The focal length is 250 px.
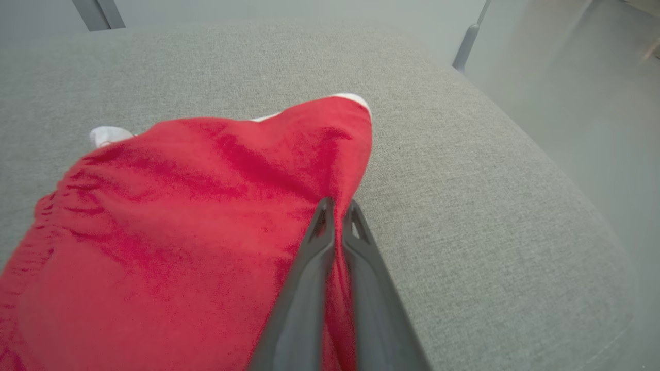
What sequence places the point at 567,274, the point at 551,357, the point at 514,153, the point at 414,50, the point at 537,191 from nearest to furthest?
the point at 551,357 → the point at 567,274 → the point at 537,191 → the point at 514,153 → the point at 414,50

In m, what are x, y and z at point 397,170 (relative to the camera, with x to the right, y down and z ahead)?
(0.048, -0.009, 0.176)

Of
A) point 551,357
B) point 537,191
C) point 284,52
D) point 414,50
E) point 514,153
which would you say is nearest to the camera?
point 551,357

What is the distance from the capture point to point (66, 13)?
49.1cm

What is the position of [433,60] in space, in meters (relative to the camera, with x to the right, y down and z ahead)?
(0.118, -0.138, 0.283)

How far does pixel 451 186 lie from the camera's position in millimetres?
171

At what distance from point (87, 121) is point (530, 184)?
1.060 ft

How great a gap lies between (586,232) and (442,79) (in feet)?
0.58

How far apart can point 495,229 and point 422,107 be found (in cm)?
11.9

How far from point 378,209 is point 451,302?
0.06 metres

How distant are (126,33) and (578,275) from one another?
17.92 inches

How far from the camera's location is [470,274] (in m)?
0.14

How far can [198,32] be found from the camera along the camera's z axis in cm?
28.7

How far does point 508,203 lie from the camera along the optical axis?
0.546ft

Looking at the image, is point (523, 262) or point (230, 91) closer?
point (523, 262)

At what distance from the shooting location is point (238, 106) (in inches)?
7.96

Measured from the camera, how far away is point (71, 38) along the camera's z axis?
0.881ft

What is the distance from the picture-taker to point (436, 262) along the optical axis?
0.14 meters

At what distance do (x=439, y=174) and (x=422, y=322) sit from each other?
0.318 feet

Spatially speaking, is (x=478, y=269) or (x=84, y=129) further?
(x=84, y=129)

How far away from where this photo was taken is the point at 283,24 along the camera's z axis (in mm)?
311

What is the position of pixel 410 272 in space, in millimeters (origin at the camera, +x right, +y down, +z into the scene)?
(44, 47, 135)

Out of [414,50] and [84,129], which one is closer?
[84,129]
